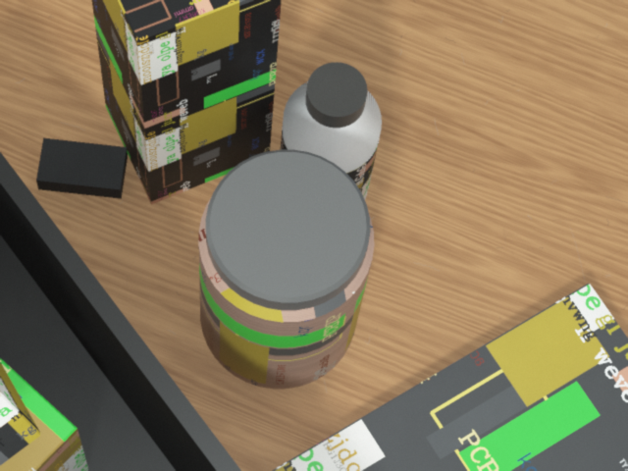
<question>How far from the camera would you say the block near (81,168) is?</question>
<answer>957mm</answer>
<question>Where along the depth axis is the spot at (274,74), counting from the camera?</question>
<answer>882mm</answer>
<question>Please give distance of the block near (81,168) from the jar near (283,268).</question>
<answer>192mm</answer>
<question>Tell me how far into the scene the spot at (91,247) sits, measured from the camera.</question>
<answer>954mm</answer>
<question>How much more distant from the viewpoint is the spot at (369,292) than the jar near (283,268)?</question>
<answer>144mm</answer>
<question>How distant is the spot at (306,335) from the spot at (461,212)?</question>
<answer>167mm</answer>
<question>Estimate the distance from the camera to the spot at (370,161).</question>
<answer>912mm</answer>
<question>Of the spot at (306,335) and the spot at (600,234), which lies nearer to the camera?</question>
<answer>The spot at (306,335)</answer>
